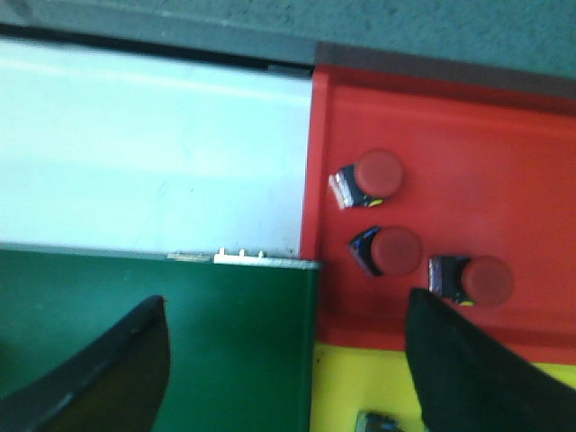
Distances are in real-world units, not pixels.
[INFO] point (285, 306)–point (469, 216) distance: 19.9 centimeters
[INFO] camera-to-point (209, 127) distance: 39.3 centimeters
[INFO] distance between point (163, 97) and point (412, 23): 21.4 centimeters
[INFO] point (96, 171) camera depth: 37.6 centimeters
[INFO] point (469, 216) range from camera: 40.5 centimeters
